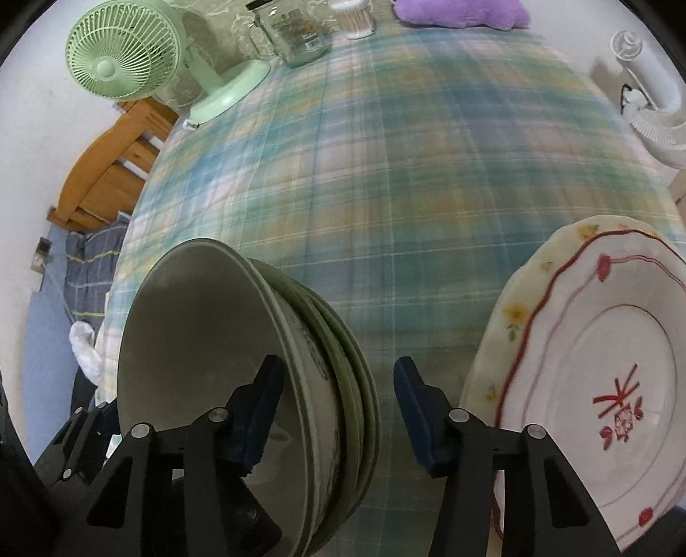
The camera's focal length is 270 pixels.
Tell me the distance from the viewpoint to the spot at (240, 130). Give it in meters.
Answer: 0.295
How far off is the spot at (423, 505) from the spot at (235, 159) in meters?
Answer: 0.354
What's the 3D distance the spot at (474, 226) to the spot at (459, 447) in meters?
Answer: 0.137
please estimate depth for the spot at (235, 159)
Give it in meters.
Answer: 0.272
Not the pixel distance, the real one: how far is the spot at (431, 336) from the spot at (185, 167) in meters?
Answer: 0.378
From the camera, how far is the spot at (459, 447) in meters?
Answer: 0.061
Estimate depth: the spot at (423, 505). Give it in meters.
Answer: 0.113
